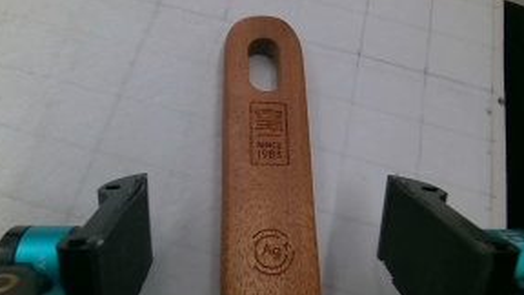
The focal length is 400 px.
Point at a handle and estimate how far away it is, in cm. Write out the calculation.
Pixel: (272, 290)
Opposite edges: (222, 208), (313, 208)
Span in pixels = 313 - 222 = 91 px
Real span ≈ 2.5 cm
Distance = focal length · real span / span in pixels = 400 · 2.5 / 91 = 11.0 cm
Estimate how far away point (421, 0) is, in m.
0.15
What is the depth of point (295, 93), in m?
0.12
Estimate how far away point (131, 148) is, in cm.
11.8
